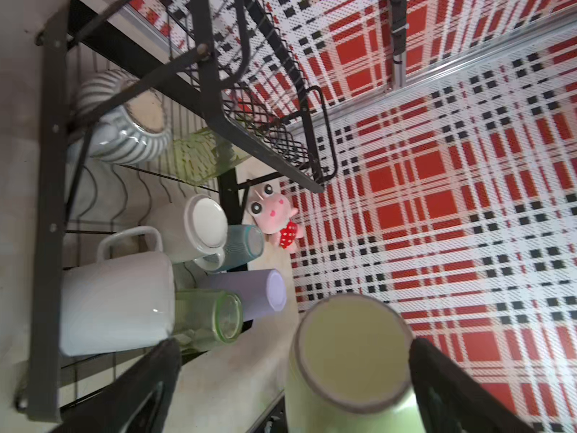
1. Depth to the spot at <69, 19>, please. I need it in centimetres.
approximately 27.7 centimetres
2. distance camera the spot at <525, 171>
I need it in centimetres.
approximately 61.9 centimetres
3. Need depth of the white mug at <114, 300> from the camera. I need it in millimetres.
approximately 228 millimetres
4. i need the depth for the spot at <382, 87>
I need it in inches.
approximately 30.3 inches
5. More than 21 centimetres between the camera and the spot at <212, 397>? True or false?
true
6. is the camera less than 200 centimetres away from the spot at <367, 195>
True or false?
true
